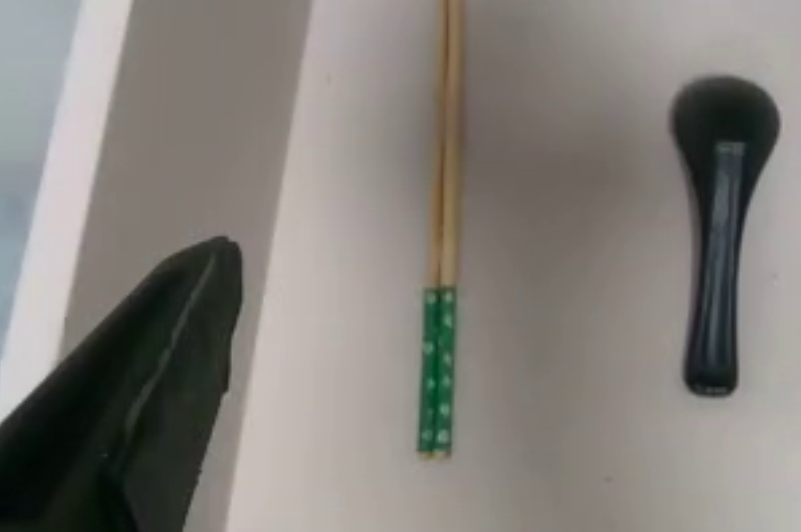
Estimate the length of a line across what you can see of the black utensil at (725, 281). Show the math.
Actual size ≈ 13.8 cm
Edges: (725, 79), (725, 393)
Apparent size = 393 − 79 = 314 px
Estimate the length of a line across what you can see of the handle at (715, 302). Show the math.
Actual size ≈ 10.8 cm
Edges: (711, 394), (722, 144)
Apparent size = √((722 − 711)² + (394 − 144)²) = 250 px
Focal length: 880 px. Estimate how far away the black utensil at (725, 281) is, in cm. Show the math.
Depth = focal length × actual size ÷ apparent size = 880 × 13.8 ÷ 314 = 38.7 cm
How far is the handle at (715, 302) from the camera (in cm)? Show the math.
Depth = focal length × actual size ÷ apparent size = 880 × 10.8 ÷ 250 = 38.0 cm
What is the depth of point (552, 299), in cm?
39.7
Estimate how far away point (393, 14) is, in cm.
42.1
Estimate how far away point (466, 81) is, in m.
0.414
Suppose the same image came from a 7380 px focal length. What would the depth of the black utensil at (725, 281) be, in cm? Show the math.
Depth = focal length × actual size ÷ apparent size = 7380 × 13.8 ÷ 314 = 324.3 cm
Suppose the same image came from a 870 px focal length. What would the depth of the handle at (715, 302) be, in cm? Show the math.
Depth = focal length × actual size ÷ apparent size = 870 × 10.8 ÷ 250 = 37.6 cm
